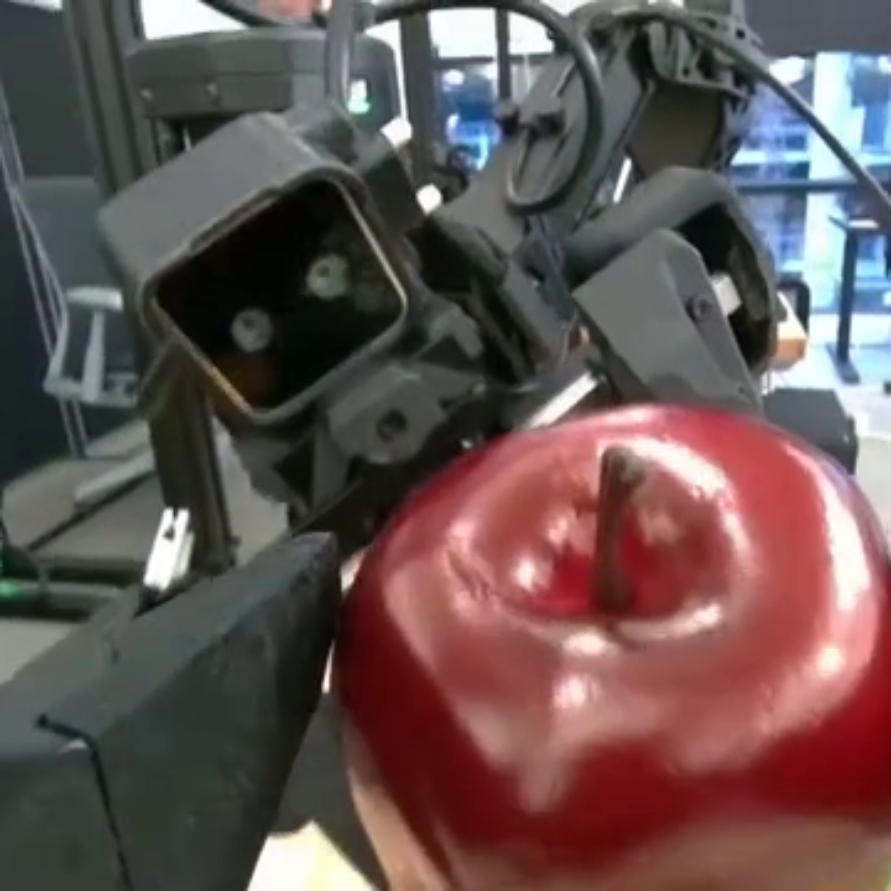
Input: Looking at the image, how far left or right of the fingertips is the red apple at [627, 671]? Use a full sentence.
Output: In the left-right direction, the red apple at [627, 671] is displaced from the claw by 0.4 centimetres left.
